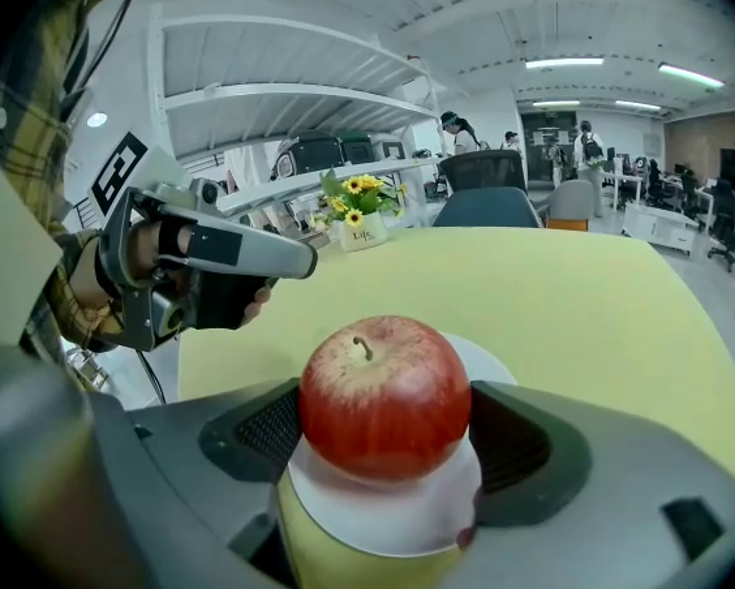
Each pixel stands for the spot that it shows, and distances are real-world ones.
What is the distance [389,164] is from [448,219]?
2.145ft

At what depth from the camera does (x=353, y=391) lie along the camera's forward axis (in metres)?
0.062

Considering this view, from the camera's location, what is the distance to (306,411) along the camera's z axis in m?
0.069

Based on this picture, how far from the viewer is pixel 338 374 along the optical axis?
68 mm

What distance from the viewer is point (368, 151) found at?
1.066 meters

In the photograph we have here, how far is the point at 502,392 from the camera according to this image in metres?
0.060

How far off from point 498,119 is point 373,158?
476.2cm

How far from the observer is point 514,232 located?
331 mm

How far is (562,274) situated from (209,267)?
35.6 cm

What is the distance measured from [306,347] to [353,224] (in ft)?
0.858

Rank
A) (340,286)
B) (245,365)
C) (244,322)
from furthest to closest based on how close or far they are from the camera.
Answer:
(340,286) > (245,365) > (244,322)

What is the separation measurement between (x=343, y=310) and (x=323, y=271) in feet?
0.590

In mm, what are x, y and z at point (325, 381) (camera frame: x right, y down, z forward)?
(-16, 32, 68)

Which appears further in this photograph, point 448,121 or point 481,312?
point 448,121

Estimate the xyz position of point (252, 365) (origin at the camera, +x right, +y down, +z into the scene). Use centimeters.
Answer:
(-13.8, 8.5, 21.3)

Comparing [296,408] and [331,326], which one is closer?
[296,408]

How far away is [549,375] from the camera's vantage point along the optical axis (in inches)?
4.09

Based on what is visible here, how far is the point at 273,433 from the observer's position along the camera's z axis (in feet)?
0.206

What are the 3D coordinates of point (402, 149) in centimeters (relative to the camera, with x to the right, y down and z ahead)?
(25.4, -113.4, 130.5)

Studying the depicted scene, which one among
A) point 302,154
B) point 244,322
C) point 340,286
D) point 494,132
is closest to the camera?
point 244,322

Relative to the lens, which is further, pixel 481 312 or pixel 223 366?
pixel 223 366

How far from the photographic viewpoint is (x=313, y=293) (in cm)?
33.3

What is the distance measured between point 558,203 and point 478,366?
1.466 m
